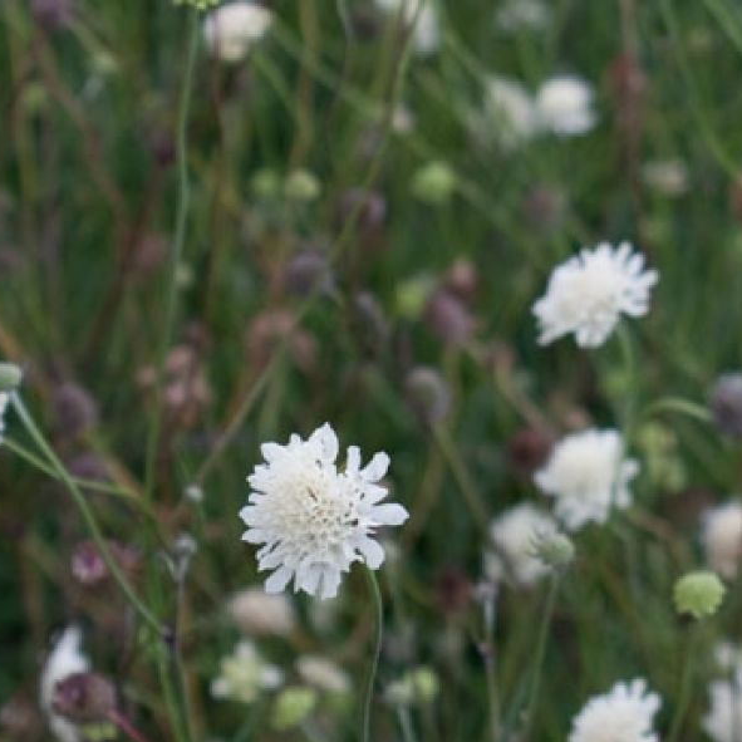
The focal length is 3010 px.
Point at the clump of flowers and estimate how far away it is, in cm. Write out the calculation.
Position in the image: (317, 514)
Opposite edges: (295, 589), (333, 430)
Apparent span = sqrt((333 - 295)^2 + (589 - 430)^2) = 163 px
Actual span: about 3.4 cm
Depth = focal length * actual span / apparent span = 3010 * 3.4 / 163 = 62.8 cm
